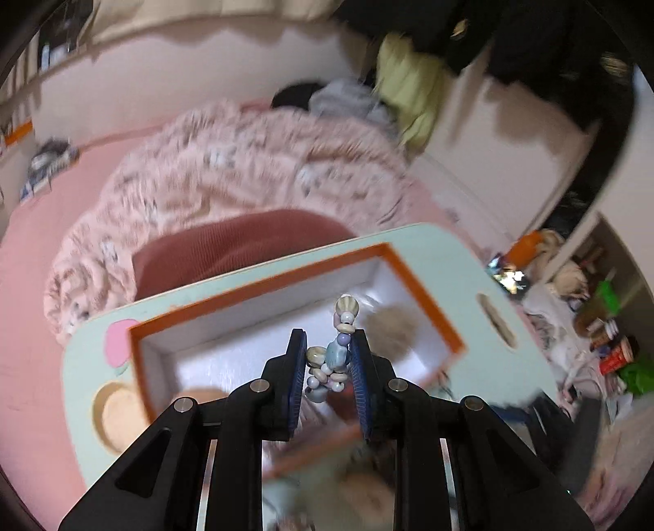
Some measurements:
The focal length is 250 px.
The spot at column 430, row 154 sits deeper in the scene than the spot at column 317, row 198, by 15.2 in.
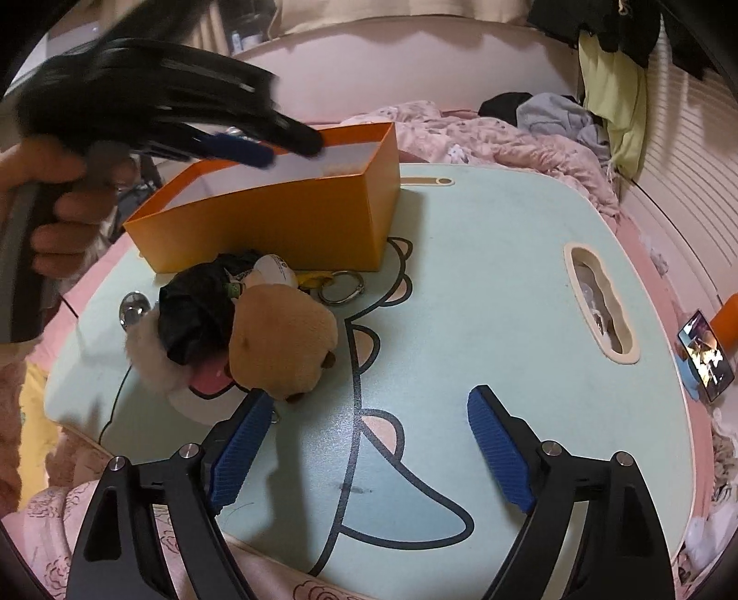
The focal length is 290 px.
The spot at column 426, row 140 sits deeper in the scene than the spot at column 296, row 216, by 15.0 in.
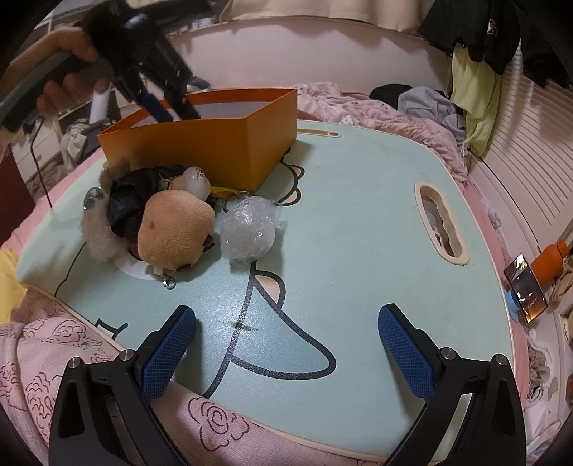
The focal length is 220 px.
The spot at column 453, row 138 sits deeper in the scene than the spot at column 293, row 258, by 21.8 in.
